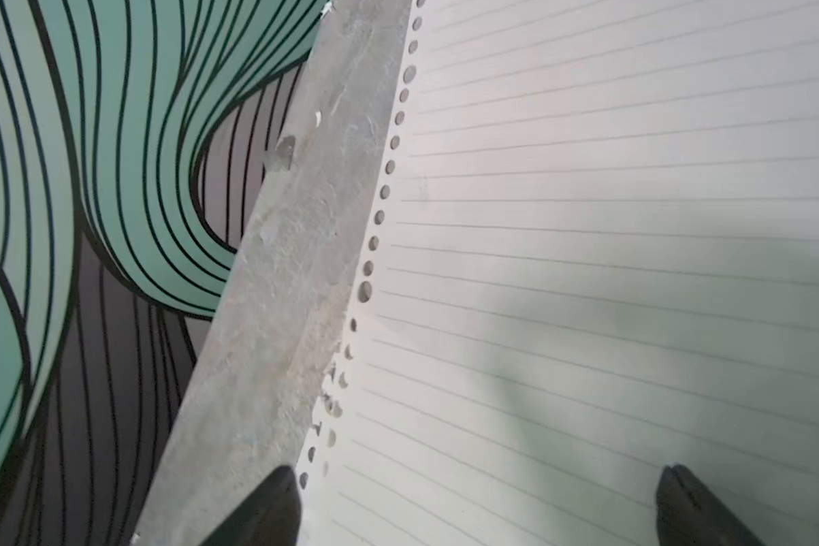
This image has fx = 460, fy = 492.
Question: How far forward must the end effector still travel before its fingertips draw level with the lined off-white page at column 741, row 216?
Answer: 3.1 cm

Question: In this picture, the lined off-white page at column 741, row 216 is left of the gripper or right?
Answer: right

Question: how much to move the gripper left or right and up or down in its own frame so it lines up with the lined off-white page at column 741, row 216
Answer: right: 5.9 cm, up: 4.5 cm

